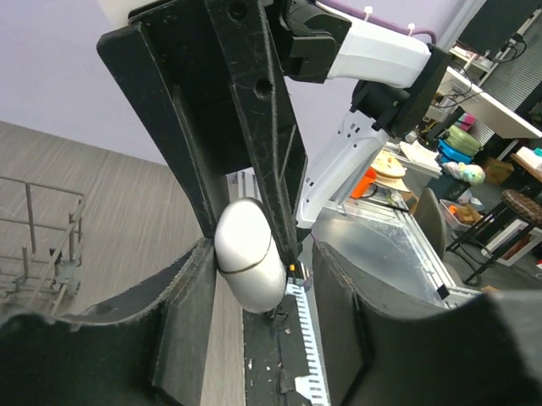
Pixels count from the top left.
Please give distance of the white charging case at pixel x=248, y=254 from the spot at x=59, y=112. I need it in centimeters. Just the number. 75.2
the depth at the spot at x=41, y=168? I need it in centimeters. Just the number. 60.9
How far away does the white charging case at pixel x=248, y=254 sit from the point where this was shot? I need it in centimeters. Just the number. 13.2
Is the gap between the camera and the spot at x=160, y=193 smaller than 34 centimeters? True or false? False
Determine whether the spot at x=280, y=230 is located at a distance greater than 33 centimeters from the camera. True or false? False
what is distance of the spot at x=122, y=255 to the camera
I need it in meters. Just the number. 0.538
